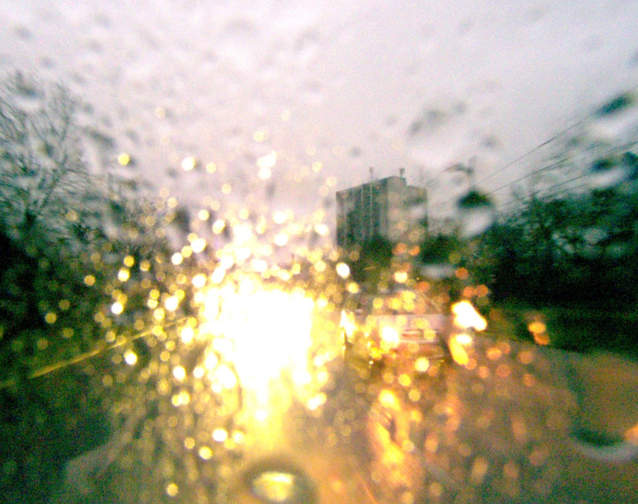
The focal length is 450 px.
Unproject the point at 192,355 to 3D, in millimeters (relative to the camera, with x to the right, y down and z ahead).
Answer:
(-3567, 2879, 12040)

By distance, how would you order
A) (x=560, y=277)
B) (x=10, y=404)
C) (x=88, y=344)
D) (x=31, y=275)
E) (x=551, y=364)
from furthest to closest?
(x=560, y=277), (x=31, y=275), (x=88, y=344), (x=551, y=364), (x=10, y=404)

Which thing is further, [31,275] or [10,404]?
[31,275]

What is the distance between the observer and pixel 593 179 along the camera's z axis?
1282cm

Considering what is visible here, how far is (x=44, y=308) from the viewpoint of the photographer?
15.8m

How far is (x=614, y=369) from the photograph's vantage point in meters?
9.86

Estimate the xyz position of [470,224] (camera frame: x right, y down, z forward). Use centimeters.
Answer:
(1334, -227, 4463)

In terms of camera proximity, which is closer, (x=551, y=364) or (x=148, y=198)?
(x=551, y=364)

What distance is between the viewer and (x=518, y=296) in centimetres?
5746

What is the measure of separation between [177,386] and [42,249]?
16823mm

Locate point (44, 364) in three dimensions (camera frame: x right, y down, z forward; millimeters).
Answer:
(-6481, 2623, 9573)

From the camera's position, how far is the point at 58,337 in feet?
50.1

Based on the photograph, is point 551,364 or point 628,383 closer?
point 628,383

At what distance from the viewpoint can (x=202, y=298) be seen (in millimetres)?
57855

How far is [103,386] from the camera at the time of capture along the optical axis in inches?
308

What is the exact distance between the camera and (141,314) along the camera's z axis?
28361 mm

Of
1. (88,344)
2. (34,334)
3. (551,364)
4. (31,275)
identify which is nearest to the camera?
(551,364)

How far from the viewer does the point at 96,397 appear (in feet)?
23.1

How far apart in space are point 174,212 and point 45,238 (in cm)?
1064

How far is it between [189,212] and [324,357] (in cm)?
2599

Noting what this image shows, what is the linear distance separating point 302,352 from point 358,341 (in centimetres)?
229

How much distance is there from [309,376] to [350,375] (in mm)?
1007

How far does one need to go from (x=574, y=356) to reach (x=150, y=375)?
31.8 feet
